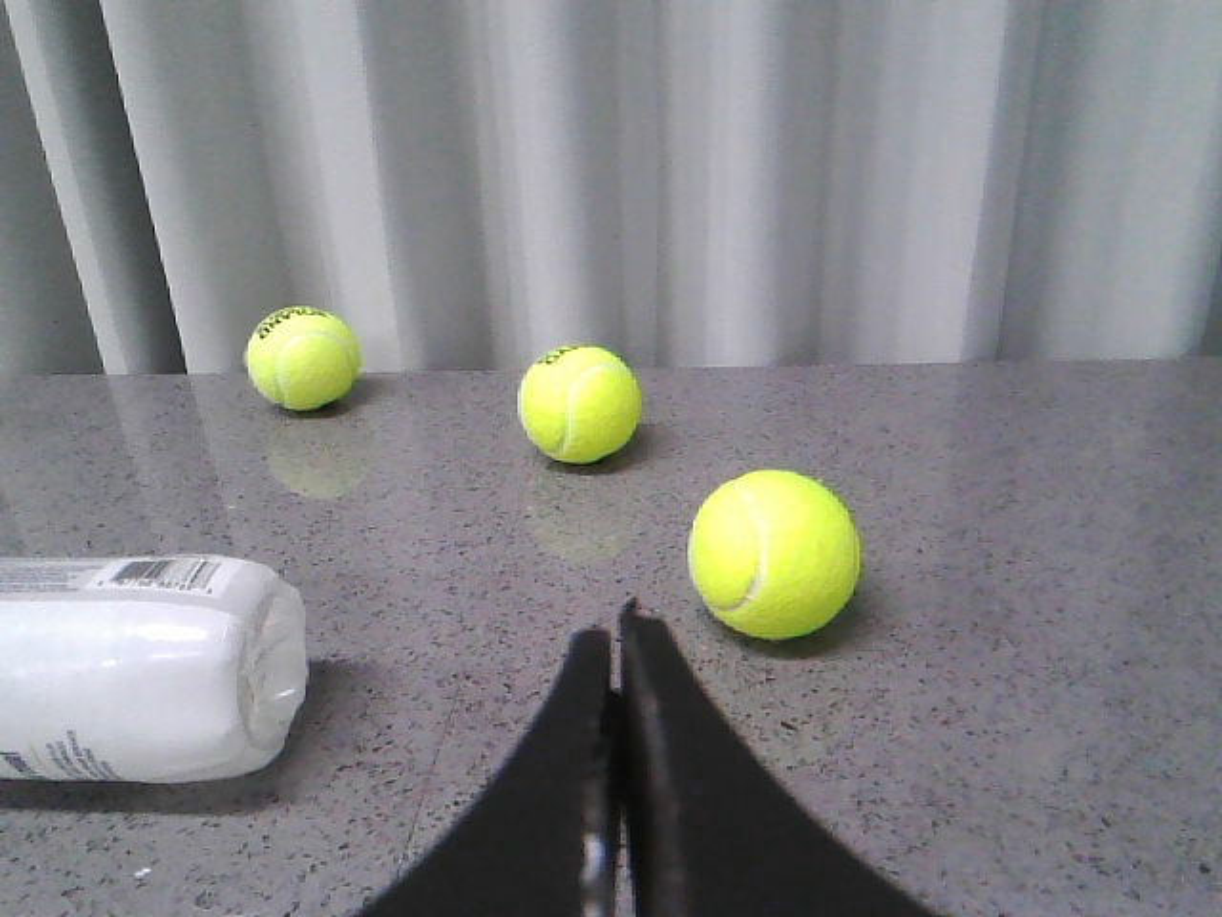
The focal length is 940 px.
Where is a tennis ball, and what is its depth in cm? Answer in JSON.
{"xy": [774, 545], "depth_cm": 35.2}
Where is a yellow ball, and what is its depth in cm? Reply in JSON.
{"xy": [579, 396], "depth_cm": 50.2}
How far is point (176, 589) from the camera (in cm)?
30.1
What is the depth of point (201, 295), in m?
0.670
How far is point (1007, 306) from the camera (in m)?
0.680
